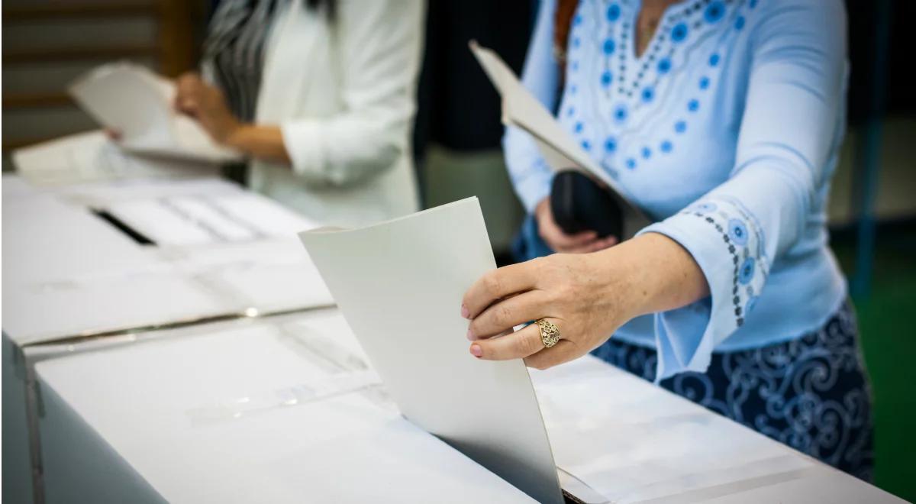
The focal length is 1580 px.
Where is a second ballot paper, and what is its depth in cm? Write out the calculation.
Position in the image: (551, 134)
Endpoints: (469, 44), (641, 227)
Size in pixels = sqrt((641 - 469)^2 + (227 - 44)^2) = 251 px
Physical size: about 25.6 cm
Depth = focal length * physical size / size in pixels = 1580 * 25.6 / 251 = 161.1 cm
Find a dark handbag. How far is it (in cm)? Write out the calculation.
Position in the image: (585, 205)
Endpoints: (553, 183), (622, 232)
Size in pixels = sqrt((622 - 553)^2 + (232 - 183)^2) = 85 px
Physical size: about 8.9 cm
Depth = focal length * physical size / size in pixels = 1580 * 8.9 / 85 = 165.4 cm
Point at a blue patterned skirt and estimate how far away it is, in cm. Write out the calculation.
Position in the image: (785, 391)
Endpoints: (595, 350), (870, 408)
Size in pixels = sqrt((870 - 595)^2 + (408 - 350)^2) = 281 px
Physical size: about 30.0 cm
Depth = focal length * physical size / size in pixels = 1580 * 30.0 / 281 = 168.7 cm
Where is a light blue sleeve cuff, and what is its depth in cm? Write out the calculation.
Position in the image: (723, 275)
Endpoints: (686, 370), (732, 200)
Size in pixels = sqrt((732 - 686)^2 + (370 - 200)^2) = 176 px
Physical size: about 16.2 cm
Depth = focal length * physical size / size in pixels = 1580 * 16.2 / 176 = 145.4 cm
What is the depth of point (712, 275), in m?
1.427
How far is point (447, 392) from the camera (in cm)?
134.3
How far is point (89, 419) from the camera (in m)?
1.420
